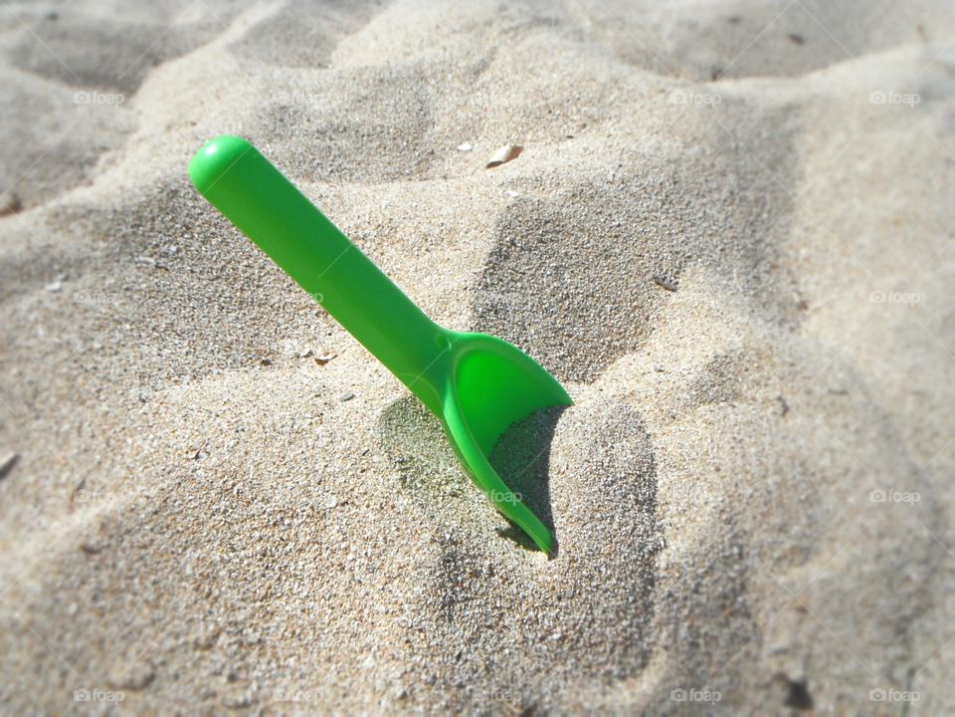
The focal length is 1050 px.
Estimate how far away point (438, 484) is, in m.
0.312
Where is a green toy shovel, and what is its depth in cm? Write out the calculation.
Position in the image: (386, 317)
Endpoints: (204, 146), (553, 544)
Apparent size = sqrt((553 - 204)**2 + (544 - 146)**2) = 529 px
True size ~ 15.0 cm
Depth = focal length * true size / apparent size = 1050 * 15.0 / 529 = 29.8 cm
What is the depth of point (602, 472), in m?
0.311
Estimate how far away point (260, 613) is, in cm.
28.3
